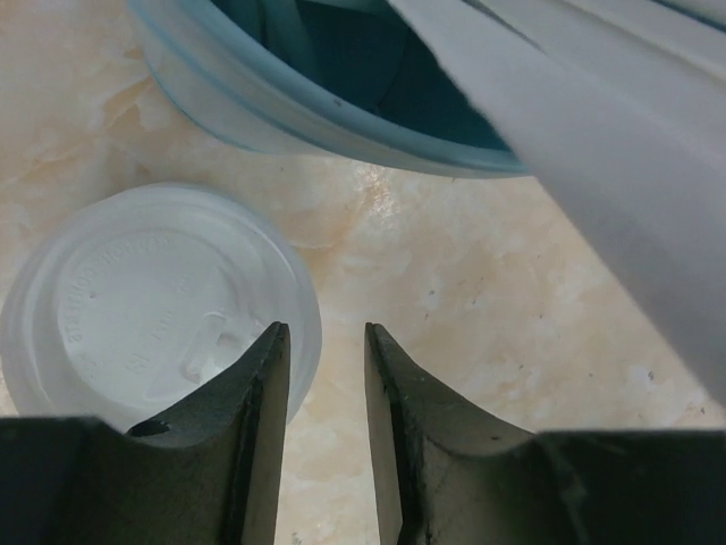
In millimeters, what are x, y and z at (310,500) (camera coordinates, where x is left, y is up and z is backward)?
(27, -114, -244)

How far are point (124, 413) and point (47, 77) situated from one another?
4.73 inches

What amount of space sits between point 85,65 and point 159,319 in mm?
97

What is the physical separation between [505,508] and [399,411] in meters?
0.04

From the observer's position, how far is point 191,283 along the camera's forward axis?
0.495 feet

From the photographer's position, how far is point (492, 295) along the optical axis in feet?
0.82

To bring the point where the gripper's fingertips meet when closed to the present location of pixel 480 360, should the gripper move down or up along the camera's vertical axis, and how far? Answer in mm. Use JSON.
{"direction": "down", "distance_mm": 26}

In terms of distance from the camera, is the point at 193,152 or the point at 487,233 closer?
the point at 193,152

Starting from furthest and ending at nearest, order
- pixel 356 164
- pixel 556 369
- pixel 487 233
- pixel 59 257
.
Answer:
1. pixel 556 369
2. pixel 487 233
3. pixel 356 164
4. pixel 59 257

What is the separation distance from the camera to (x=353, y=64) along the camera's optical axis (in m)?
0.18

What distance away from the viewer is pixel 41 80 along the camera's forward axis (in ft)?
0.54

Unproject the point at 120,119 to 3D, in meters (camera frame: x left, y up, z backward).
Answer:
(0.090, 0.057, -0.175)

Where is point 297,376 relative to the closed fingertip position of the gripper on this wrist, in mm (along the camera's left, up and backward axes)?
(11, -16, -16)

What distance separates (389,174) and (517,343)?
115 millimetres

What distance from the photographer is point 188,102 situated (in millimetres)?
175

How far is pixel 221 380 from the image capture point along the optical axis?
0.10 metres

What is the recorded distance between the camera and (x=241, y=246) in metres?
0.15

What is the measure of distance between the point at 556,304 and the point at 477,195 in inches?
3.07

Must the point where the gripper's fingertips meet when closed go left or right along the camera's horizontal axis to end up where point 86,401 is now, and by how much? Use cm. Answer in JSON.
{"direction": "left", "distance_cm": 7.5}

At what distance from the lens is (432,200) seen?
225mm

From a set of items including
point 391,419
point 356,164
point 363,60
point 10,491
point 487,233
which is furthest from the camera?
point 487,233

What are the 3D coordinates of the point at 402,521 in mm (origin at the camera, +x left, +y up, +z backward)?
(-6, -37, -73)

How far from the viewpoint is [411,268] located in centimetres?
23.0

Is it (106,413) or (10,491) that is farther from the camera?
(106,413)

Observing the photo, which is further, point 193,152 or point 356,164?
point 356,164

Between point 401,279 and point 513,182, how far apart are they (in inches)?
2.77

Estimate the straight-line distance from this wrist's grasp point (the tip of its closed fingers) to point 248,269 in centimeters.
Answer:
3.3
